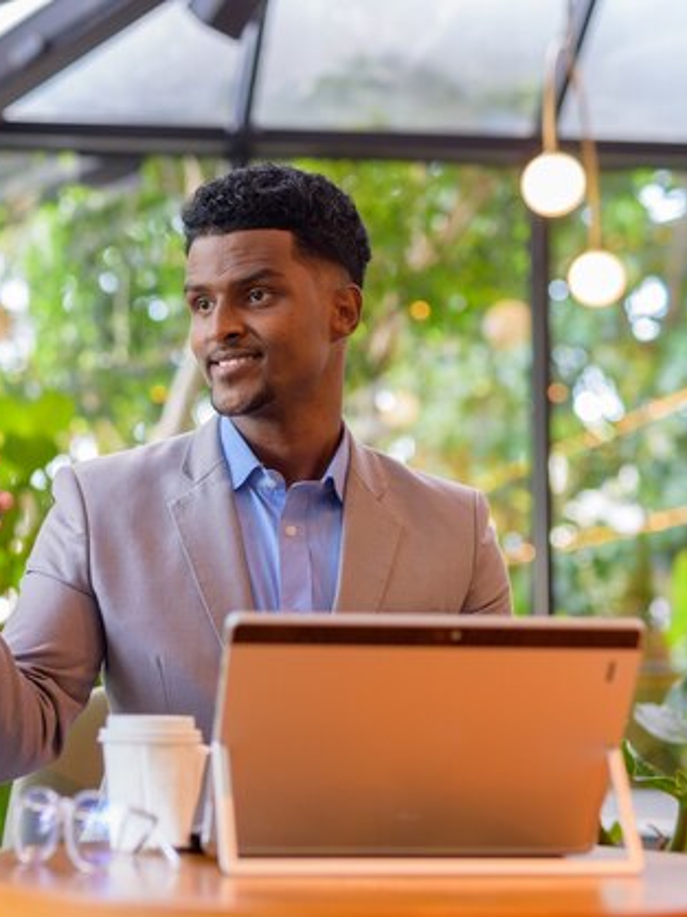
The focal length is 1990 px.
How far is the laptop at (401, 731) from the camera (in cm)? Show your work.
Opposite edges: (212, 739), (623, 739)
True size ~ 36.0 cm
Apparent size = 623 - 212 = 411 px
Distance from the camera = focal length * true size / apparent size = 1990 * 36.0 / 411 = 174.3 cm
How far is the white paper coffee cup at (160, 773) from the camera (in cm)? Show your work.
Opposite edges: (161, 715), (161, 848)
True size ~ 12.5 cm
Apparent size = 848 - 715 = 133 px
Distance from the camera = focal length * true size / apparent size = 1990 * 12.5 / 133 = 187.0 cm
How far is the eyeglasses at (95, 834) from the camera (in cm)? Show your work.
Opposite edges: (12, 840), (178, 853)
True size ~ 15.6 cm
Apparent size = sqrt((178 - 12)**2 + (853 - 840)**2) = 167 px
Distance from the camera = focal length * true size / apparent size = 1990 * 15.6 / 167 = 185.9 cm
